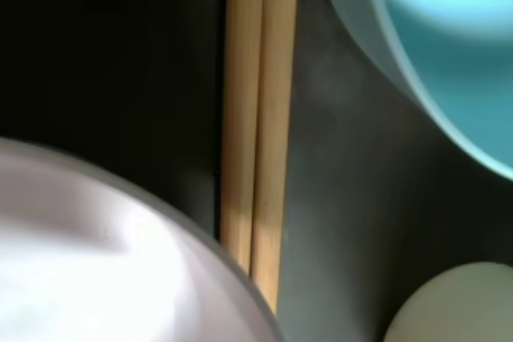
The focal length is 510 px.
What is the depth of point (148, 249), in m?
0.12
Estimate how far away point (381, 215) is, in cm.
13.9
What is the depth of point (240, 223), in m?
0.13
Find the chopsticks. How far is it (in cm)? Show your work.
Position in the image: (258, 122)
Opposite edges: (222, 136), (287, 139)
Size in pixels = sqrt((287 - 222)^2 + (139 - 136)^2) = 65 px
True size ≈ 1.6 cm
Distance from the camera = focal length * true size / size in pixels = 510 * 1.6 / 65 = 12.6 cm
